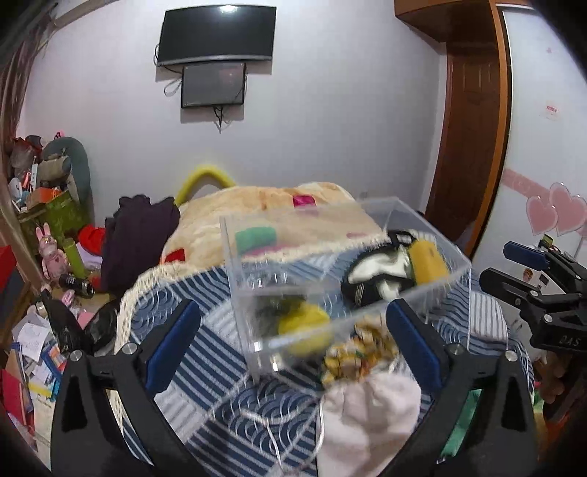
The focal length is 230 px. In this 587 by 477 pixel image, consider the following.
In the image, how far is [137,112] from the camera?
1022mm

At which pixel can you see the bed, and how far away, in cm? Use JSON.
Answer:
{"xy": [206, 371], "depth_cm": 17.6}

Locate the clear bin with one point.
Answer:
(418, 220)

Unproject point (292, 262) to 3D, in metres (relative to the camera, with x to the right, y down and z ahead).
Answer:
(-0.002, 0.033, 0.302)

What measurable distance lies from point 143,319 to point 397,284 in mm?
292

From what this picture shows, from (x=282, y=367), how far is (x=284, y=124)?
1.518 metres

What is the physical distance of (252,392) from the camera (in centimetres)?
16.5

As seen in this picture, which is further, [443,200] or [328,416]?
[443,200]

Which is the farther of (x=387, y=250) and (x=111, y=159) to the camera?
(x=111, y=159)

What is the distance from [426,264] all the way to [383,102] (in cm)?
182.1

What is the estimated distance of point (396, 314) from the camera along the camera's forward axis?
94mm

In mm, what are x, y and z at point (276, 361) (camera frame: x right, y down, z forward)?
(-14, 101, 164)

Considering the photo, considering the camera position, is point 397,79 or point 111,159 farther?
point 397,79

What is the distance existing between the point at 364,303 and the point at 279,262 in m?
0.126

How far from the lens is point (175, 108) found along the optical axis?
3.656 feet

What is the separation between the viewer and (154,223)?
2.082 feet

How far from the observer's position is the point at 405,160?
6.172 ft

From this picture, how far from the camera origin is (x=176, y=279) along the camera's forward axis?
0.252 meters

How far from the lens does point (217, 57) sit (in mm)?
981
